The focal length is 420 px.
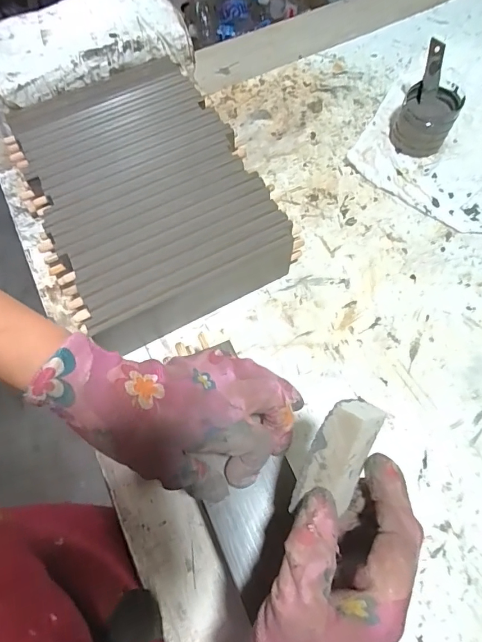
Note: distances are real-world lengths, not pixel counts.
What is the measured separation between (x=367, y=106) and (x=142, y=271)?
15.14 inches

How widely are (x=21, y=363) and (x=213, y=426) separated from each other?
11.3cm

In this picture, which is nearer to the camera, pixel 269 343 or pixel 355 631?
pixel 355 631

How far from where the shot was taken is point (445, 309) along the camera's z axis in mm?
426

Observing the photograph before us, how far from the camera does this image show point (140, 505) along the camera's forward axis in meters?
0.36

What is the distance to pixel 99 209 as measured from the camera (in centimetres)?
41.6

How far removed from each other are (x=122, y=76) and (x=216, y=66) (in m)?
0.16

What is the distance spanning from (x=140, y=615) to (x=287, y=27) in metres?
0.74

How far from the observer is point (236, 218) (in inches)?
15.92

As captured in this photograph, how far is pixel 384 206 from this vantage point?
0.48 metres

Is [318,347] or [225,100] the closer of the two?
[318,347]

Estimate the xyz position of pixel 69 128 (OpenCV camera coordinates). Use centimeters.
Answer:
(-19.0, -21.5, 46.3)

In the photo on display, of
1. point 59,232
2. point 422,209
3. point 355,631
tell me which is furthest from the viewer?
point 422,209

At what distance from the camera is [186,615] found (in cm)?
32.6

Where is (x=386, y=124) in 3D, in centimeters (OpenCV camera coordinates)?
(18.2, -24.6, 52.1)

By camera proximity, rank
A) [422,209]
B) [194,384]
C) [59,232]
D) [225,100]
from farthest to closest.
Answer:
[225,100]
[422,209]
[59,232]
[194,384]

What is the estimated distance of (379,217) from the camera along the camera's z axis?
0.47 metres

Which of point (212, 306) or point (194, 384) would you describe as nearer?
point (194, 384)

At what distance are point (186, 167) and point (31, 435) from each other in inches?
44.64

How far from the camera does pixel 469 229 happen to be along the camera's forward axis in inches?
18.34

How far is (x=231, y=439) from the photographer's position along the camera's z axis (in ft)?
0.84

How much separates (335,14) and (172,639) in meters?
0.79

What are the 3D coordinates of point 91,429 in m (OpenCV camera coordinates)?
(-0.084, 0.061, 0.234)
